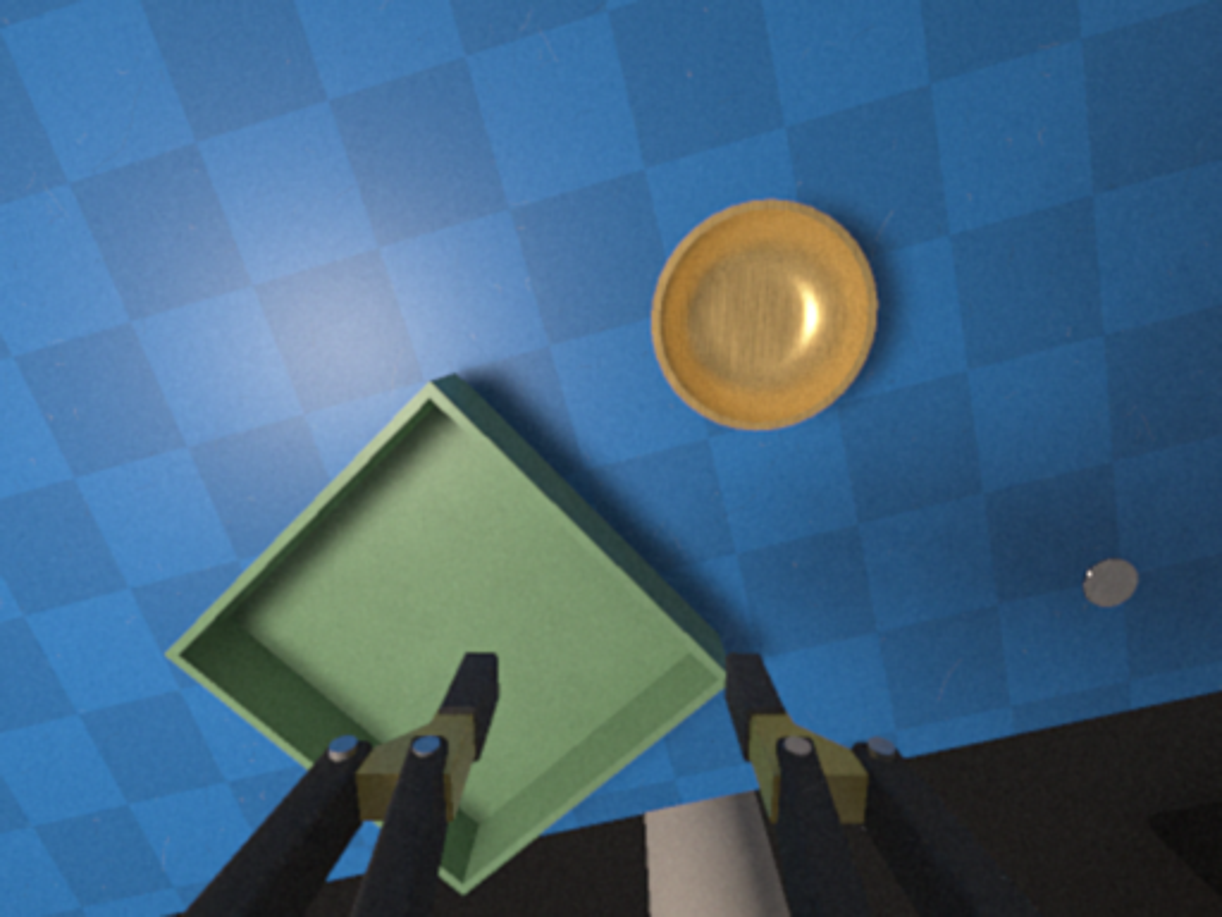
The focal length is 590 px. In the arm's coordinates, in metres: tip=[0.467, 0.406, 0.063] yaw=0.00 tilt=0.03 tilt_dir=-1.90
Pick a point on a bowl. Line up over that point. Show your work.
Bowl: pixel (764, 314)
Where the gripper would land: (615, 512)
Offset right in the picture ≈ 0.060 m
Offset up in the picture ≈ 0.084 m
Picture right, in the arm's axes = (cos(yaw), sin(yaw)) = (cos(0.00), sin(0.00)) = (1.000, 0.000)
Picture up, in the arm's axes = (-sin(yaw), cos(yaw)) = (0.000, 1.000)
Move = offset right × picture right + offset up × picture up = 0.060 × (1.000, 0.000) + 0.084 × (0.000, 1.000) = (0.060, 0.084) m
Target = tip + move = (0.467, 0.406) + (0.060, 0.084) = (0.527, 0.490) m
Length of the move = √(0.060² + 0.084²) = 0.103 m
Already lined up (within 0.02 m)? 0.103 ≥ 0.02, so no
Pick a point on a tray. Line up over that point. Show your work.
Tray: pixel (452, 591)
Where the gripper would land: (615, 512)
Offset right in the picture ≈ -0.073 m
Offset up in the picture ≈ -0.036 m
Picture right, in the arm's axes = (cos(yaw), sin(yaw)) = (cos(0.00), sin(0.00)) = (1.000, 0.000)
Picture up, in the arm's axes = (-sin(yaw), cos(yaw)) = (0.000, 1.000)
Move = offset right × picture right + offset up × picture up = -0.073 × (1.000, 0.000) + (-0.036) × (0.000, 1.000) = (-0.073, -0.036) m
Target = tip + move = (0.467, 0.406) + (-0.073, -0.036) = (0.394, 0.370) m
Length of the move = √((-0.073)² + (-0.036)²) = 0.081 m
Already lined up (within 0.02 m)? 0.081 ≥ 0.02, so no
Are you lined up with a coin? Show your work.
Coin: pixel (1111, 581)
Where the gripper would land: (615, 512)
Offset right in the picture ≈ 0.220 m
Offset up in the picture ≈ -0.031 m
Picture right, in the arm's axes = (cos(yaw), sin(yaw)) = (cos(0.00), sin(0.00)) = (1.000, 0.000)
Picture up, in the arm's axes = (-sin(yaw), cos(yaw)) = (0.000, 1.000)
Move = offset right × picture right + offset up × picture up = 0.220 × (1.000, 0.000) + (-0.031) × (0.000, 1.000) = (0.220, -0.031) m
Target = tip + move = (0.467, 0.406) + (0.220, -0.031) = (0.687, 0.375) m
Length of the move = √(0.220² + (-0.031)²) = 0.222 m
Lined up (within 0.02 m)? 0.222 ≥ 0.02, so no
